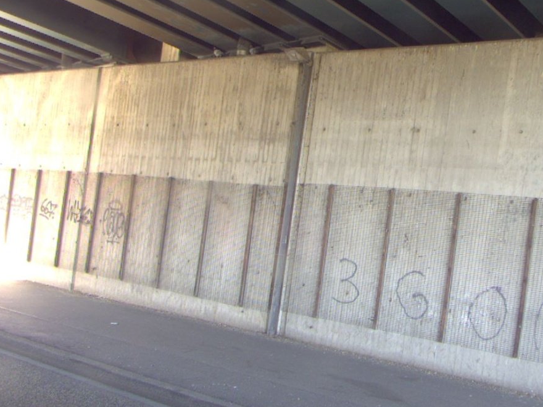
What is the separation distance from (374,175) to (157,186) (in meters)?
4.74

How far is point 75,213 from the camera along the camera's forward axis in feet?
44.6

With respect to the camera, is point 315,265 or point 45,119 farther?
point 45,119

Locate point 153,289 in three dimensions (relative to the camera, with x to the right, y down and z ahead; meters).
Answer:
(-2.19, 1.57, 11.80)

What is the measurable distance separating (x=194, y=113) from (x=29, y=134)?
5238 mm

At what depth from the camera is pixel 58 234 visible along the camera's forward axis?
13.8 meters

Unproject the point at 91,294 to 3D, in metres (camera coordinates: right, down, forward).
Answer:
(-3.64, 1.81, 12.93)

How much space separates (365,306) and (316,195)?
190cm

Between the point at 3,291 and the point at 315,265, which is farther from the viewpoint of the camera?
the point at 3,291

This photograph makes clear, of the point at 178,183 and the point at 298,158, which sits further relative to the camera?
the point at 178,183

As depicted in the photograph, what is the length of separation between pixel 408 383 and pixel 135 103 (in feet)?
26.8

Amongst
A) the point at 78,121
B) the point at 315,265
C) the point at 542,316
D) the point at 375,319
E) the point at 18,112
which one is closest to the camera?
the point at 542,316

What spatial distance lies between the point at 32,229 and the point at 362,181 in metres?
8.50

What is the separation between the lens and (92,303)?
11909mm

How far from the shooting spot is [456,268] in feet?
26.4

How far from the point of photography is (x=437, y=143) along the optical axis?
8.56m

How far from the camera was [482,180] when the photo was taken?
805 cm

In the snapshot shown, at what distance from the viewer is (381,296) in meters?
8.70

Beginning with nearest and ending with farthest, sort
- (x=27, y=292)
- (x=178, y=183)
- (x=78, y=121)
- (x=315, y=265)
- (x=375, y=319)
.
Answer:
(x=375, y=319) → (x=315, y=265) → (x=178, y=183) → (x=27, y=292) → (x=78, y=121)

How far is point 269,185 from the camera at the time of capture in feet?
33.9

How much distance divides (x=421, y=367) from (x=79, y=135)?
29.7ft

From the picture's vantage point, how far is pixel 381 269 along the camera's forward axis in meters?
8.82

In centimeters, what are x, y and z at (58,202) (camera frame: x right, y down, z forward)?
(-455, 2, 1405)
